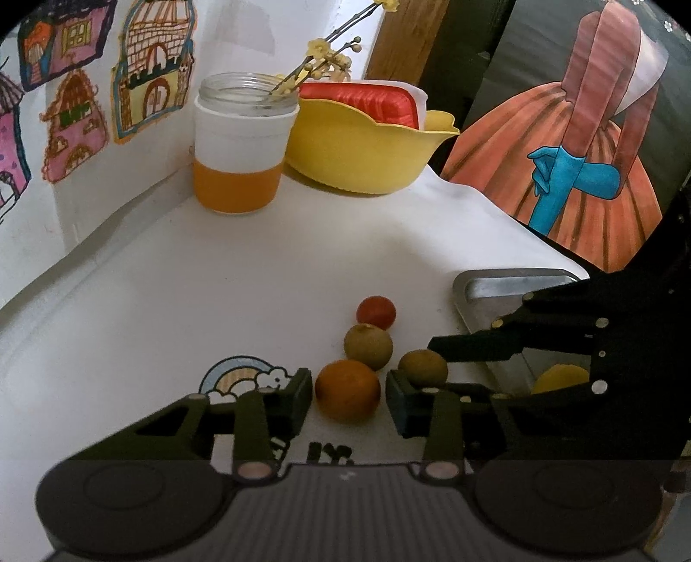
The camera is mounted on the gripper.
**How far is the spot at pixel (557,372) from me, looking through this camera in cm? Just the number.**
17.1

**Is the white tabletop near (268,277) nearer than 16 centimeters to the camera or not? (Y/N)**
N

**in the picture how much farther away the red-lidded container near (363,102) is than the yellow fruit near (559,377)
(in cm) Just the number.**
9.6

